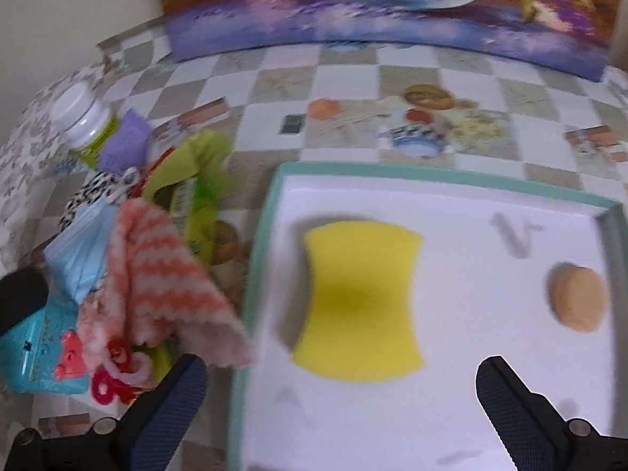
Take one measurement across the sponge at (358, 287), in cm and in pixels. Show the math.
True size ≈ 9.7 cm
Endpoints: (358, 221), (358, 381)
Size in pixels = 381 − 221 = 160 px
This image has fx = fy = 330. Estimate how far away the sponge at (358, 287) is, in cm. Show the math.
Depth = focal length × true size / size in pixels = 330 × 9.7 / 160 = 20.0 cm
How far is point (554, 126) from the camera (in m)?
0.268
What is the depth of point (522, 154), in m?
0.258
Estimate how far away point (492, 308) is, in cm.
21.1
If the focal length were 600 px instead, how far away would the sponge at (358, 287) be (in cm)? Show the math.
Depth = focal length × true size / size in pixels = 600 × 9.7 / 160 = 36.4 cm
